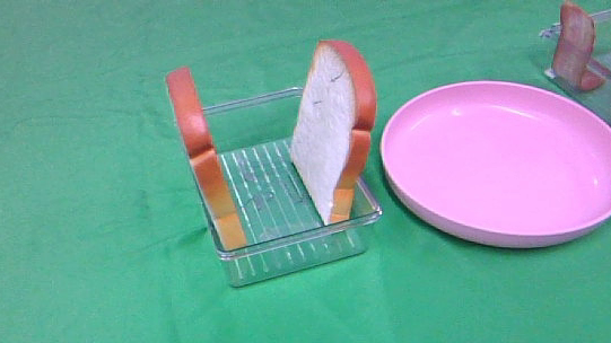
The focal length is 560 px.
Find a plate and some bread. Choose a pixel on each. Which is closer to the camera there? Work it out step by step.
Plate: at (500, 164), depth ≈ 52.4 cm
Bread: at (338, 107), depth ≈ 43.3 cm
Compare the depths: 43.3 < 52.4
Closer to the camera: bread
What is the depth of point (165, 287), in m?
0.46
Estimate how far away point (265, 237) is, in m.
0.48
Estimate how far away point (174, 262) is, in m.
0.47
